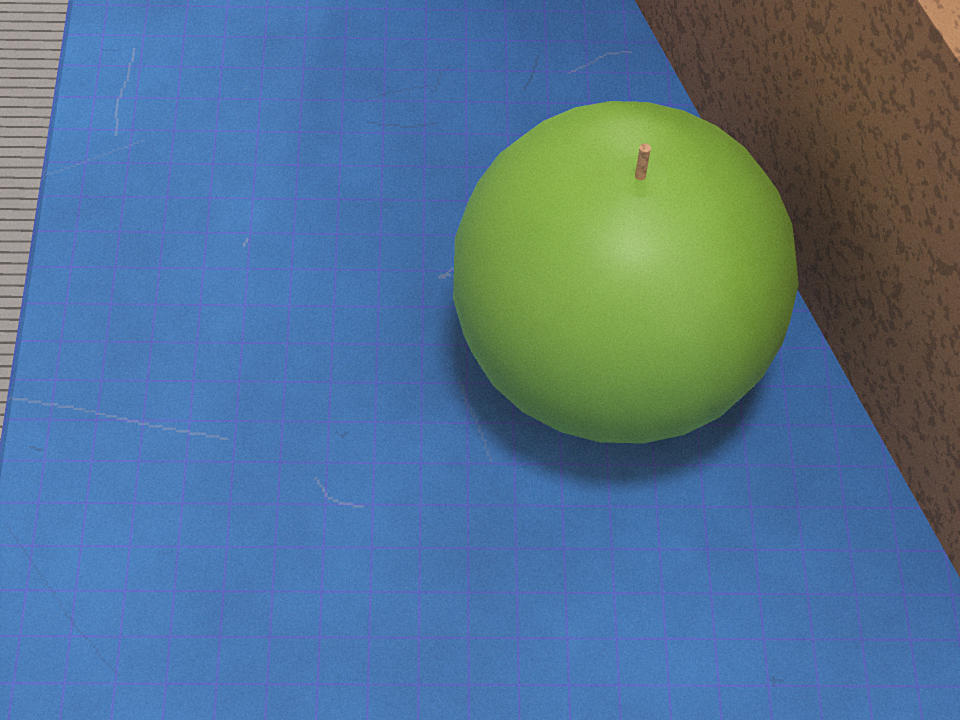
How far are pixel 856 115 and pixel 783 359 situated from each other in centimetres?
7.7

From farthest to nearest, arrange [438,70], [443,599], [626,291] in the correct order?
1. [438,70]
2. [443,599]
3. [626,291]

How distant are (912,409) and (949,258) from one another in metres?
0.053

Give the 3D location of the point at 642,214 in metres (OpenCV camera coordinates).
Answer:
(0.036, -0.032, 0.395)

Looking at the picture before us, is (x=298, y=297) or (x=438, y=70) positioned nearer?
(x=298, y=297)

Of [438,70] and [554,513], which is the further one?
[438,70]

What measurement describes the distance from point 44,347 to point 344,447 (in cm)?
8.4

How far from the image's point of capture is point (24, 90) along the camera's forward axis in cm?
162.0

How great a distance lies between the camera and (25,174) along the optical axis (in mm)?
1569

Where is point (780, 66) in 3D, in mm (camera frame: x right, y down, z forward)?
(76, -74, 447)

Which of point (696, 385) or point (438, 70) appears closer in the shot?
point (696, 385)

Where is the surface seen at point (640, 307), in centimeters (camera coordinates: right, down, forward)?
(3.6, -1.2, 39.2)

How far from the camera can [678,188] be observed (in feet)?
1.308

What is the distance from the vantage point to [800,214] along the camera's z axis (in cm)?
46.2

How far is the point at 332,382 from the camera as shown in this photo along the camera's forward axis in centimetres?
45.9

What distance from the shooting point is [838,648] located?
1.390 ft

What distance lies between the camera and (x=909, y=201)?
402 millimetres

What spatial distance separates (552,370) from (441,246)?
90mm

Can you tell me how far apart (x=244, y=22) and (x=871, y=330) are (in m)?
0.208

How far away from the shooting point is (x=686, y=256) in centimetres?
39.4

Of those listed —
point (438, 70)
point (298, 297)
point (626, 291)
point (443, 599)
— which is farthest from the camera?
point (438, 70)

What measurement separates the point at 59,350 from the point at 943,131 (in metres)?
0.229

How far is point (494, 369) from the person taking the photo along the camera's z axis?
419 mm
